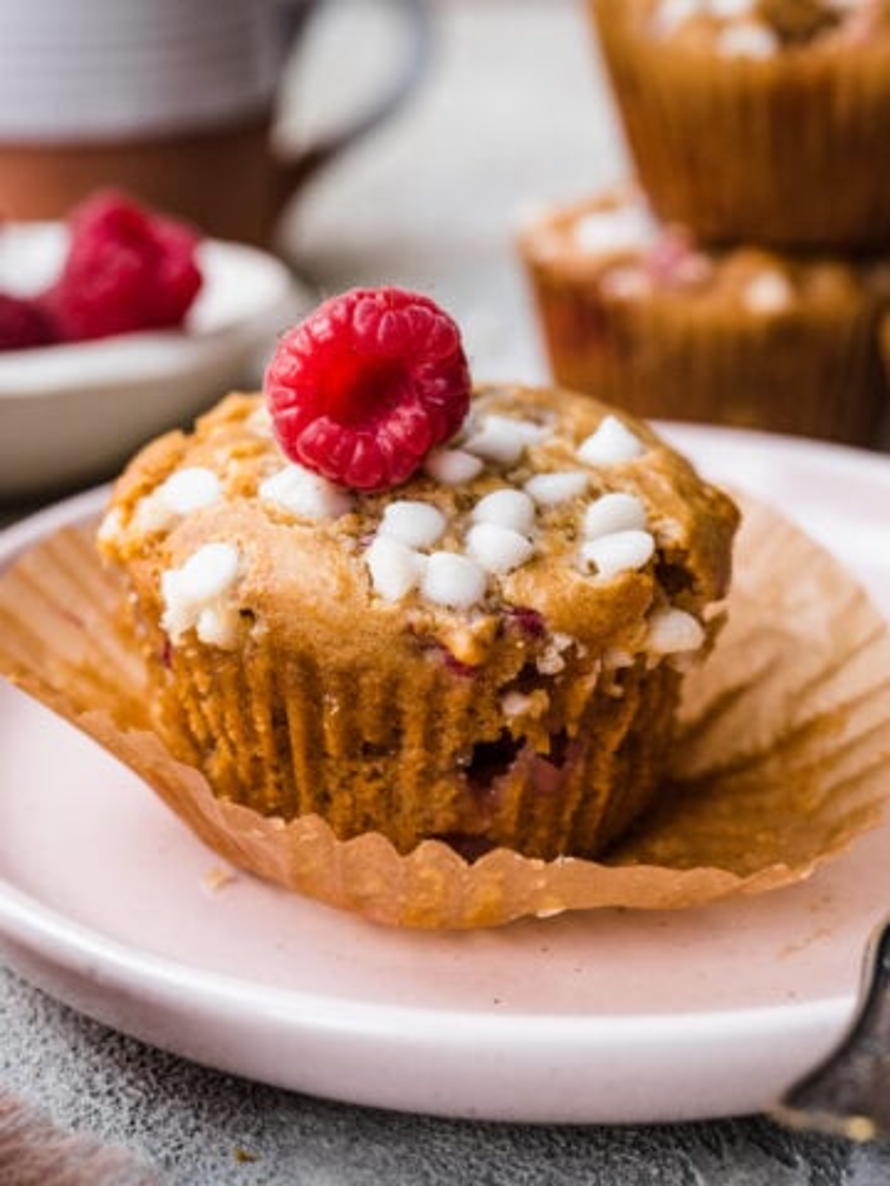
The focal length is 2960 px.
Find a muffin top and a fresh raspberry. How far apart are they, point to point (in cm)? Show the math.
Muffin top: at (431, 534), depth ~ 31.5 cm
Fresh raspberry: at (369, 386), depth ~ 31.5 cm
Gap in the image plane ~ 1.7 cm
Depth gap = 31.5 - 31.5 = 0.0 cm
Total distance = sqrt(gap in the image plane**2 + depth gap**2) = sqrt(1.7**2 + 0.0**2) = 1.7 cm
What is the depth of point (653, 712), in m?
0.332
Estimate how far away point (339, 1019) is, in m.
0.284
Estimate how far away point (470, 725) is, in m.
0.315
